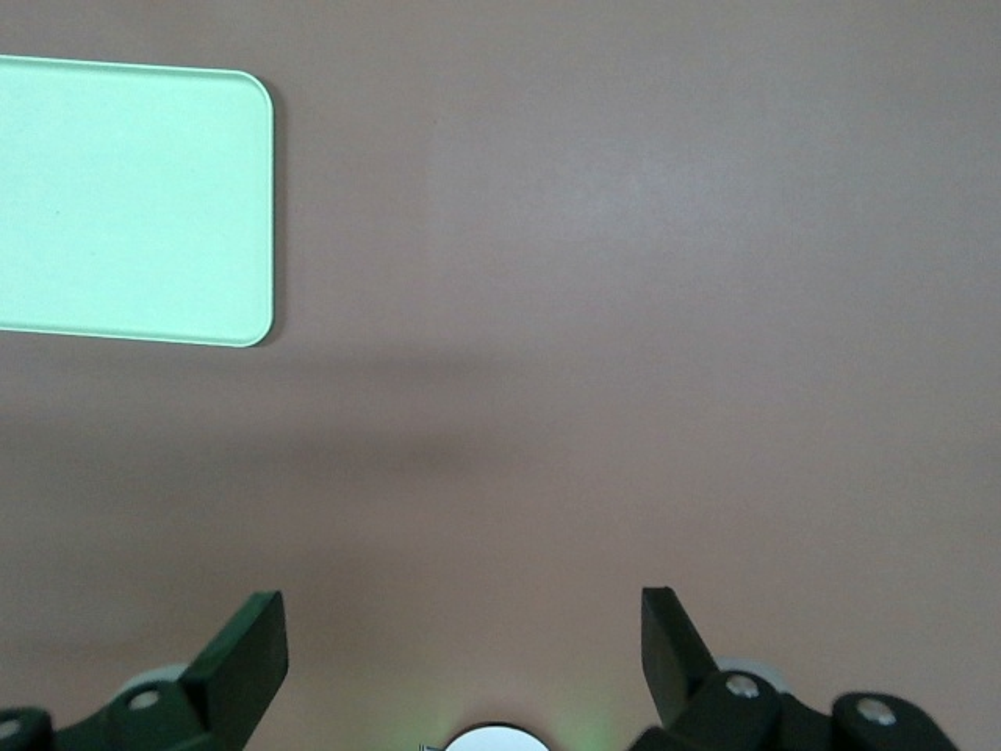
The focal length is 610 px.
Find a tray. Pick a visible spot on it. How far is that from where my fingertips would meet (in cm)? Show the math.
Where the fingertips would meet: pixel (464, 598), depth ≈ 16.4 cm
Tray: pixel (136, 168), depth ≈ 59.8 cm
Forward = object depth − fingertip depth = 59.8 − 16.4 = 43.4 cm
Right of the fingertips ≈ -35.5 cm
Down from the fingertips ≈ -26.9 cm
Straight-line distance = √(forward² + right² + down²) = √(43.4² + (-35.5)² + (-26.9)²) = 62.2 cm
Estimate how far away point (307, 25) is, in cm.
56.9
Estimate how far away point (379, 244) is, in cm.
60.3
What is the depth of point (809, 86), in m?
0.558
